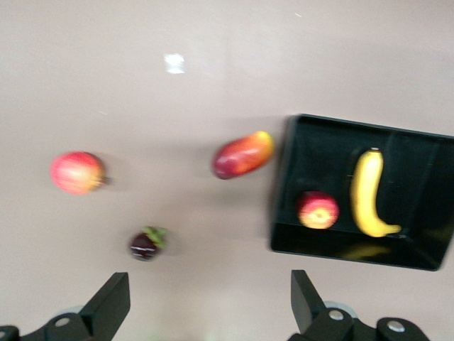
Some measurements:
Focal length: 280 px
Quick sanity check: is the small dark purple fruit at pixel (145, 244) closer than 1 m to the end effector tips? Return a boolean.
true

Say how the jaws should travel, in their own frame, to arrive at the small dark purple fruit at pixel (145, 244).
left 0.155 m, then down 0.108 m, then forward 0.365 m

